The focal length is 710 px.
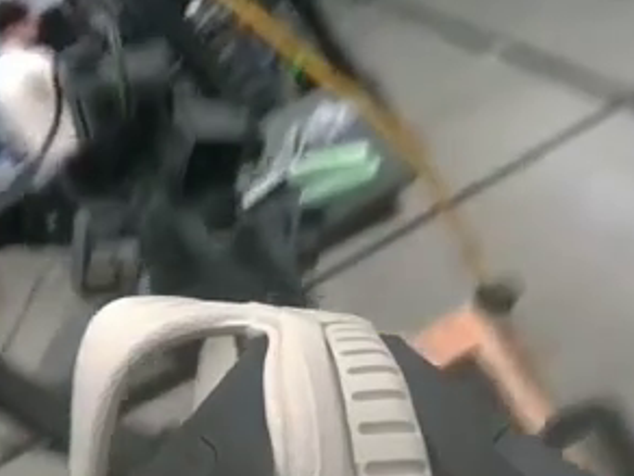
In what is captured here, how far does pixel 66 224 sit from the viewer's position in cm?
51.0

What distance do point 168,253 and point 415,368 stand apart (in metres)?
0.35

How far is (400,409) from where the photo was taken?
84mm

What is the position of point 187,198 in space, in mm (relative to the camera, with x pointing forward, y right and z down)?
(461, -86, -26)

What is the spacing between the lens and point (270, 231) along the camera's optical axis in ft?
1.55

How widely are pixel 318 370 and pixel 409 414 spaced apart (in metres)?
0.01

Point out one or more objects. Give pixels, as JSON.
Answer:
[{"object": "strap", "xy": [127, 355]}]

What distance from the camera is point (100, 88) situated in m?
0.48

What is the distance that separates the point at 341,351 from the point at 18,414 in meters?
0.66

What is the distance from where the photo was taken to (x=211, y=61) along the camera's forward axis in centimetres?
78.9

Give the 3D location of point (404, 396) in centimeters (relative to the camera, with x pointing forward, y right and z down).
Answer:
(8.6, 1.0, 1.9)

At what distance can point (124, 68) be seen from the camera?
0.49 m

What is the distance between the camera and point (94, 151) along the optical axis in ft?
1.59

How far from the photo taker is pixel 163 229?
0.43 metres

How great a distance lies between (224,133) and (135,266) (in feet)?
0.34
